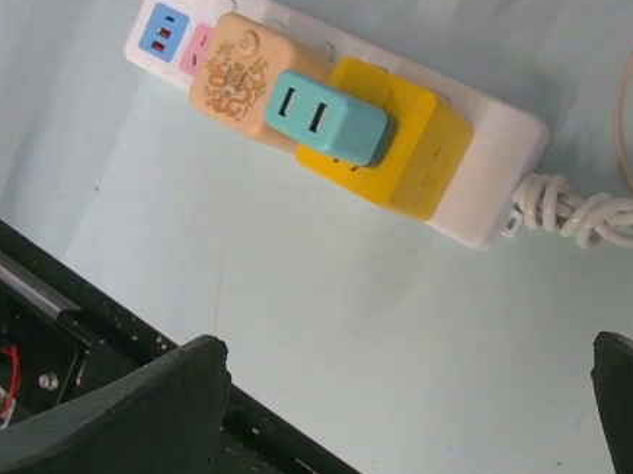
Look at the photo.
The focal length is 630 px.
Q1. width of the blue USB block seen at (344,127) less than 0.01 metres?
A1. No

Q2. Going by the image alone, is the white power strip seen at (476,217) on the right or the left of the blue USB block seen at (344,127)?
A2. Right

Q3. To place the white power strip seen at (476,217) at the blue USB block seen at (344,127), would a person move it down or up in the picture?
A3. Up

